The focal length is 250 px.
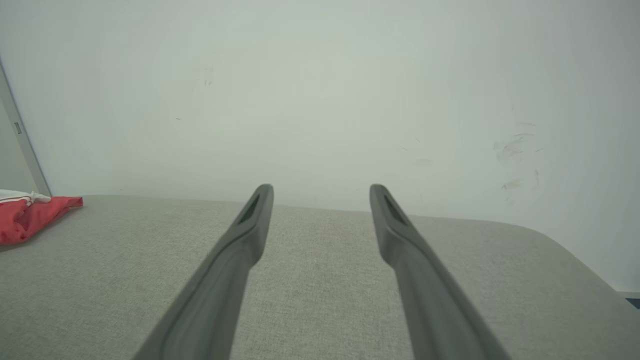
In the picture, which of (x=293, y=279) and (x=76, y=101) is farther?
(x=76, y=101)

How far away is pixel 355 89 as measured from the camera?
1.869 ft

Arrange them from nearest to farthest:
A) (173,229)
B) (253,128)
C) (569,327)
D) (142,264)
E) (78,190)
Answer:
(569,327), (142,264), (173,229), (253,128), (78,190)

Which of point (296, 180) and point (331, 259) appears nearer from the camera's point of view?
point (331, 259)

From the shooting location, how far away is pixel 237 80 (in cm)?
60.3

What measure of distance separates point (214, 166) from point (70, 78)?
0.50 meters

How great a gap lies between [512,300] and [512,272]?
59 mm

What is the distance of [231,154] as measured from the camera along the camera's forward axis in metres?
0.67

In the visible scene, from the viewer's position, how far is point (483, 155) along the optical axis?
576 millimetres

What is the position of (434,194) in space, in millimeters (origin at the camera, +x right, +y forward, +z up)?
(298, 625, -42)

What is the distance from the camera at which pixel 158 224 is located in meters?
0.43

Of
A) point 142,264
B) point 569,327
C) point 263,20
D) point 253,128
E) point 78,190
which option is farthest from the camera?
point 78,190

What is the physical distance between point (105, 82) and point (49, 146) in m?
0.36

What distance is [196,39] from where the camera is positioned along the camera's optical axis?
1.921ft

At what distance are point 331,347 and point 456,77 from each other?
56.7cm

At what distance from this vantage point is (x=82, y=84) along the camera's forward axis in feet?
2.20

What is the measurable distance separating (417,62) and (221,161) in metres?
0.55

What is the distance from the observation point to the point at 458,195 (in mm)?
616

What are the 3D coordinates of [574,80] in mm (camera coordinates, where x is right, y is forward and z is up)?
(550, 494, 210)

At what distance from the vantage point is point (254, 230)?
0.09 meters

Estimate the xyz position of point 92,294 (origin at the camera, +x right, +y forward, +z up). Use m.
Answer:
(-0.275, 0.282, -0.141)

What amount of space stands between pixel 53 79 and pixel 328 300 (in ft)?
3.27

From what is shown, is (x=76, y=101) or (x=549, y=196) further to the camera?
(x=76, y=101)
